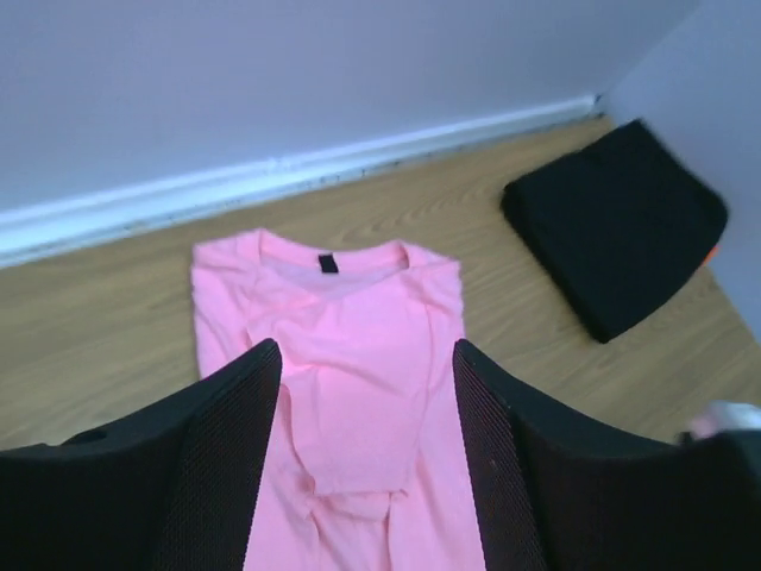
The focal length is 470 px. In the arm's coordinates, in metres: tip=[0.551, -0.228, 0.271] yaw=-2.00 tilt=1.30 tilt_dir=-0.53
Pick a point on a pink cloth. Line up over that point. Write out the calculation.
Pink cloth: pixel (365, 488)
Going straight down, the gripper lands at: (265, 429)
Error right in the image: about 0.088 m
Error up in the image: about -0.045 m
Image right, in the arm's axes = (cos(yaw), sin(yaw)) = (cos(-2.00), sin(-2.00)) = (-0.416, -0.909)
Image up, in the arm's axes = (-sin(yaw), cos(yaw)) = (0.909, -0.416)
Move = error right * image right + error up * image up = 0.088 * (-0.416, -0.909) + (-0.045) * (0.909, -0.416) = (-0.078, -0.061) m
New position = tip + move = (0.551, -0.228) + (-0.078, -0.061) = (0.473, -0.289) m
Length of the move = sqrt((-0.078)^2 + (-0.061)^2) = 0.099 m
Lined up to begin with (within 0.02 m)? 0.099 >= 0.02, so no
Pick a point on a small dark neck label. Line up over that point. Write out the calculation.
Small dark neck label: pixel (328, 264)
Going straight down, the gripper lands at: (265, 429)
Error right in the image: about 0.047 m
Error up in the image: about 0.158 m
Image right, in the arm's axes = (cos(yaw), sin(yaw)) = (cos(-2.00), sin(-2.00)) = (-0.416, -0.909)
Image up, in the arm's axes = (-sin(yaw), cos(yaw)) = (0.909, -0.416)
Move = error right * image right + error up * image up = 0.047 * (-0.416, -0.909) + 0.158 * (0.909, -0.416) = (0.124, -0.108) m
New position = tip + move = (0.551, -0.228) + (0.124, -0.108) = (0.675, -0.336) m
Length of the move = sqrt(0.124^2 + (-0.108)^2) = 0.164 m
Lined up to begin with (within 0.02 m)? 0.164 >= 0.02, so no
